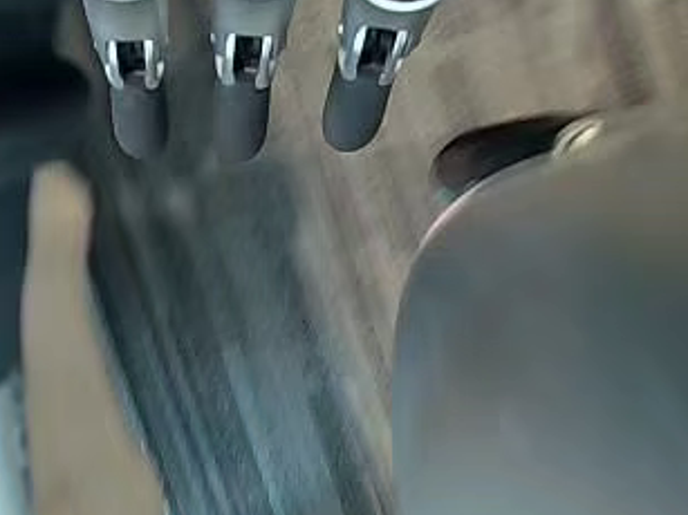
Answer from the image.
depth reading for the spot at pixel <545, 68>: 0.611 m.
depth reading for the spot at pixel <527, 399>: 0.154 m.
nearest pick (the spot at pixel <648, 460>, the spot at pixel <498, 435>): The spot at pixel <648, 460>.
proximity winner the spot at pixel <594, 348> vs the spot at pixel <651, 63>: The spot at pixel <594, 348>.
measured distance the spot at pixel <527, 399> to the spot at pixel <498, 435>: 0.010 m.
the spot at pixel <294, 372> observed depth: 0.689 m.
